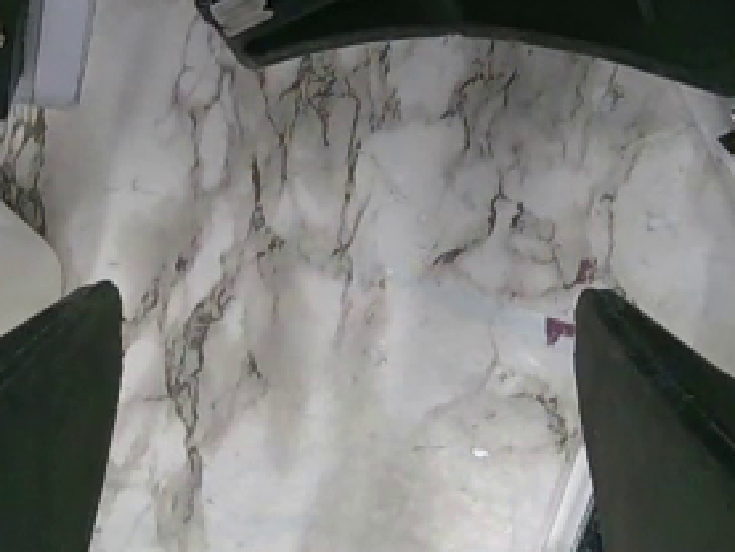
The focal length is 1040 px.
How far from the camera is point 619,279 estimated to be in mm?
271

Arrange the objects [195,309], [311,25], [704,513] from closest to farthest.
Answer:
[704,513] → [311,25] → [195,309]

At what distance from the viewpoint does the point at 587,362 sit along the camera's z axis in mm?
142

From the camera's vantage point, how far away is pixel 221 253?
0.30 meters

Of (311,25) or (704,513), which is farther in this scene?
(311,25)

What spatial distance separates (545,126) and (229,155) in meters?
0.09

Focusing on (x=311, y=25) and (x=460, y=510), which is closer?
(x=311, y=25)

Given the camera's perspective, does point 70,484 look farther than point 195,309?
No

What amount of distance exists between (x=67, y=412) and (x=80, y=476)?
0.41 inches

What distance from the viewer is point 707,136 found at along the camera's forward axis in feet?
0.86

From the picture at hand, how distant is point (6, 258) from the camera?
0.916ft

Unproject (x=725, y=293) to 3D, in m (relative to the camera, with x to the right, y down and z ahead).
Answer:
(0.092, 0.004, 0.265)

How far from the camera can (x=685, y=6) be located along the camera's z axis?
20.9cm

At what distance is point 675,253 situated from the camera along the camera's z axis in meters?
0.27

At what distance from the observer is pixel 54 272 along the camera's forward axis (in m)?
0.30

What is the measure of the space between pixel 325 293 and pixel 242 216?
32 millimetres

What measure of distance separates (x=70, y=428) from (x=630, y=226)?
17.9cm

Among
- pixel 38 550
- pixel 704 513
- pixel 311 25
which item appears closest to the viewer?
pixel 704 513

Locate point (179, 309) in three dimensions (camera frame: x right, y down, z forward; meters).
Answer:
(-0.054, 0.009, 0.303)

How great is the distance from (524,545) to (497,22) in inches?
5.69

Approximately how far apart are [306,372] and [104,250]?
7.1 centimetres

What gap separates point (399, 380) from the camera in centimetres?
28.7

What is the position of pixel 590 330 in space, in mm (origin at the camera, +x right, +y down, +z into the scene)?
(30, 7, 140)
